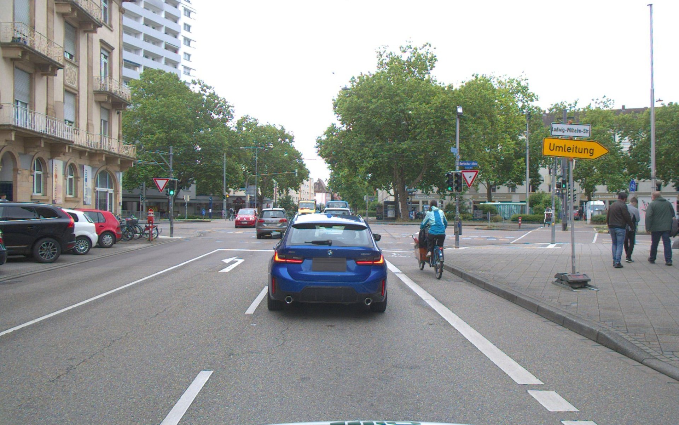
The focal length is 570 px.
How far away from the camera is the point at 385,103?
64776 millimetres

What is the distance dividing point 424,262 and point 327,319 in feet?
24.6

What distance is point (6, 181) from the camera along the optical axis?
1039 inches

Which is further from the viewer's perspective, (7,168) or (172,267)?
(7,168)

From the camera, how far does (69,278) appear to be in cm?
1393

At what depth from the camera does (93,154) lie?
1352 inches

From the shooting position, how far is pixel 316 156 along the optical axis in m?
70.6

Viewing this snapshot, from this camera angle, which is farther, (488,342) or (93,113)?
(93,113)

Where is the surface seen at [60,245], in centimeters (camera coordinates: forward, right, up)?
(1704, -850, -105)

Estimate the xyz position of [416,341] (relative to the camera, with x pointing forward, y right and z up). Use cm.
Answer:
(693, 87, -152)

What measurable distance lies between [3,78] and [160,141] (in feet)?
181

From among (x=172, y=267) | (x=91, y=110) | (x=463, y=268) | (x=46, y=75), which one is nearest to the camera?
(x=463, y=268)

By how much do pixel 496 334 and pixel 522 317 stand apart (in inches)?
57.4

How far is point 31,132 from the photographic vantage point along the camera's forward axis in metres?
25.7

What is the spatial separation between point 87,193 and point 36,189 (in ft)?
18.5

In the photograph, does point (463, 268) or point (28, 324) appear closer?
point (28, 324)

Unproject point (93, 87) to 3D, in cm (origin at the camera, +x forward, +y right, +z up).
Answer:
(3516, -1547, 712)

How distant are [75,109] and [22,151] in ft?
22.4

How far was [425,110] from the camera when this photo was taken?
62.8m

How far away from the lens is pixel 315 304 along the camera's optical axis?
796 centimetres

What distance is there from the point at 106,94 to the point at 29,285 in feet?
83.2

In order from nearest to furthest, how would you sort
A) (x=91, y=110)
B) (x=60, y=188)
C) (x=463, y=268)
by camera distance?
(x=463, y=268) → (x=60, y=188) → (x=91, y=110)

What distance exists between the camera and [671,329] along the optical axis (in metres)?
6.94
